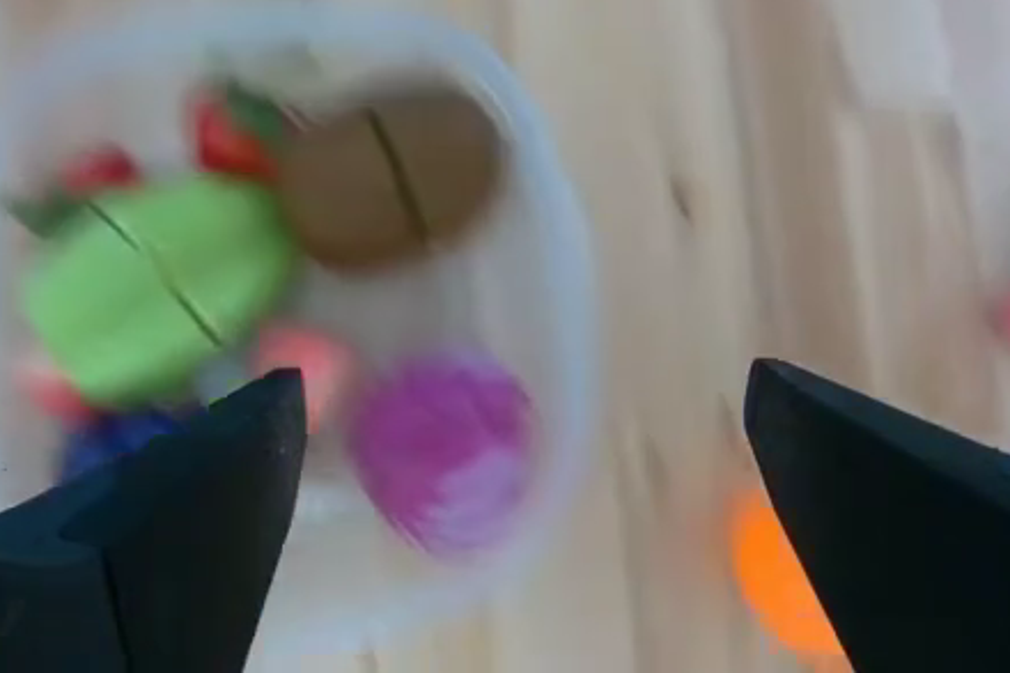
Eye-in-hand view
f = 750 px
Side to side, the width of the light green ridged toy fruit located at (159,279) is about 7.0 cm.
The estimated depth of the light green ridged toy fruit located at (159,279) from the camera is 19.3 cm.
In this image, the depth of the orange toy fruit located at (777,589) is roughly 19.9 cm.
